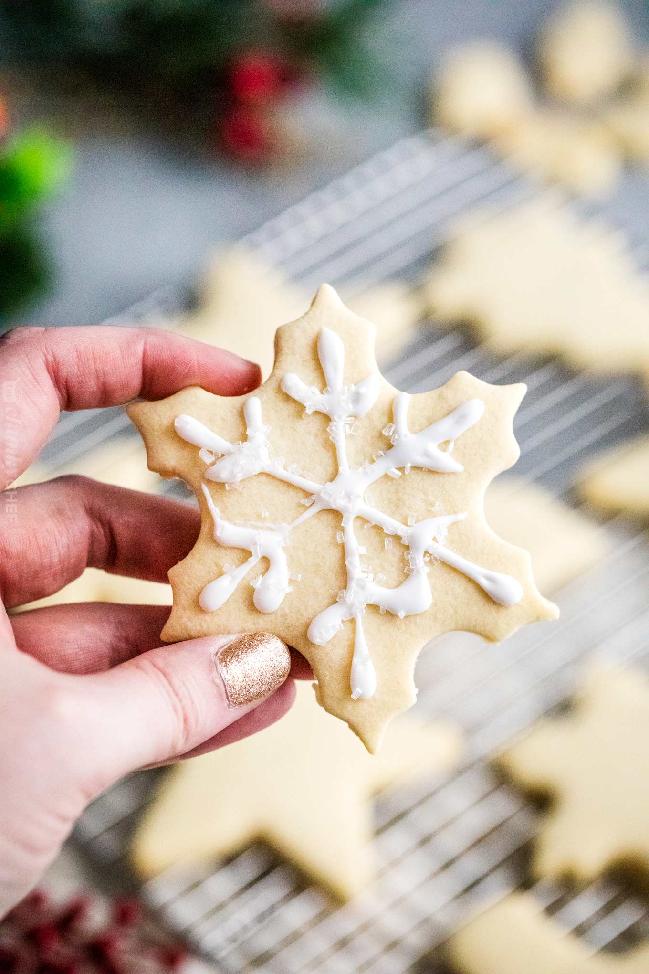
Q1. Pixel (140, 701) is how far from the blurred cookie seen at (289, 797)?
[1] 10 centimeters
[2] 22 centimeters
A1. 1

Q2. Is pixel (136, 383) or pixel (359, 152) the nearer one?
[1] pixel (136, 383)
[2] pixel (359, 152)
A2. 1

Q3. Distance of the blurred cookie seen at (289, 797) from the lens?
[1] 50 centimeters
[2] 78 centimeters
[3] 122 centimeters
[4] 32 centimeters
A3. 4

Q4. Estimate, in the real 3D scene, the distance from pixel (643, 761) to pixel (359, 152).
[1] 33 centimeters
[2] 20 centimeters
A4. 2

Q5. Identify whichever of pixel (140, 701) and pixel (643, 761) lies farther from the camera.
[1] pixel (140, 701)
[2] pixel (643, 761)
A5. 2

